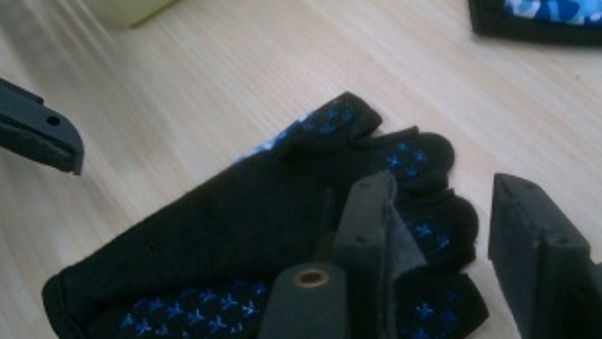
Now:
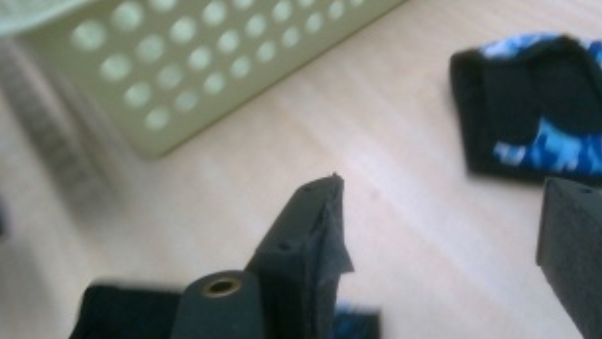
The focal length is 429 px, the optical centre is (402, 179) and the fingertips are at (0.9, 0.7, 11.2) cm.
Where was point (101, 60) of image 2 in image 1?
out of view
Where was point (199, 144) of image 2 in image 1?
[176, 13]
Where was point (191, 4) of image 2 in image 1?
out of view
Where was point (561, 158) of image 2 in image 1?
[582, 10]
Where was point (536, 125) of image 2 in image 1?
out of view
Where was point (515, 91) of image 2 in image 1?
out of view
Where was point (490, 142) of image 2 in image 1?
out of view
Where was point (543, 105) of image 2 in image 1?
out of view
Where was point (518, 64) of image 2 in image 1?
out of view
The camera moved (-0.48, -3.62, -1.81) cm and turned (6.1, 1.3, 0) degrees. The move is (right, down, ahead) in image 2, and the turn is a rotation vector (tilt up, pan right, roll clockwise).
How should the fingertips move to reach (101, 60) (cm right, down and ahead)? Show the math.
Match in image 1: out of view, so can't triangulate
Depth ≈ 16.1 cm
Right of the camera = (x − centre x) × depth / focal length = (101 − 402) × 16.1 / 429 = -11.3 cm
Down from the camera = (y − centre y) × depth / focal length = (60 − 179) × 16.1 / 429 = -4.5 cm
Offset = (right, down, depth) − fingertips = (-11.3, -4.5, 16.1) − (0.9, 0.7, 11.2) = (-12.2, -5.2, 4.9) cm
Would closing now pinch that exact spot? no
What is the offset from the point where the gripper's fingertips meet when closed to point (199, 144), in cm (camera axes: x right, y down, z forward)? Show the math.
Match in image 1: (176, 13)
Lens distortion: small
Corrected for the turn = (176, 13) rotated by (-6.1, -1.3, 0) degrees = (172, 62)
Shift in y = 62 − 144 = -82 px
Pixels from centre = 62 − 179 = -117 px
Depth = (focal length × move down − pixels from centre × move ahead) / shift = (429 × (-3.62) − (-117) × (-1.81)) / (-82) = (-1552.98 − 211.77) / (-82) = -1764.75 / (-82) = 21.5 cm
Right of the camera = (x − centre x) × depth / focal length = (199 − 402) × 21.5 / 429 = -10.2 cm
Down from the camera = (y − centre y) × depth / focal length = (144 − 179) × 21.5 / 429 = -1.8 cm
Offset = (right, down, depth) − fingertips = (-10.2, -1.8, 21.5) − (0.9, 0.7, 11.2) = (-11.1, -2.5, 10.3) cm
Would closing now pinch that exact spot? no
